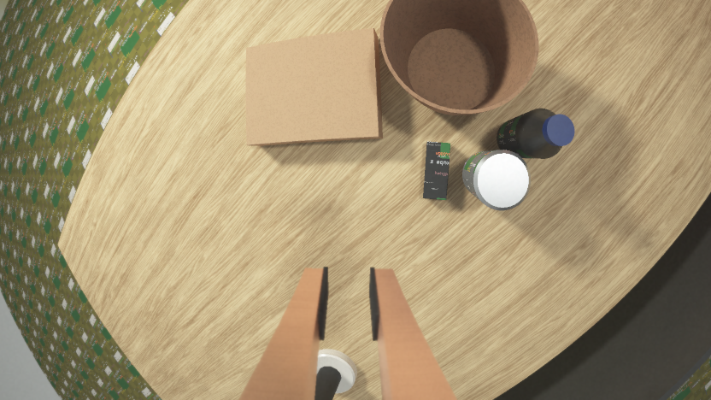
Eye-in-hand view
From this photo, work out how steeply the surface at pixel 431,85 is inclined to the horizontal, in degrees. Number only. 0
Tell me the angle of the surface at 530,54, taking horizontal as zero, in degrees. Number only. 85
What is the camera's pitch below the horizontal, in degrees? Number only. 76
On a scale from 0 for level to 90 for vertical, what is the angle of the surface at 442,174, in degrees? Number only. 0
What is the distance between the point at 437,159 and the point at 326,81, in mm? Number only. 185
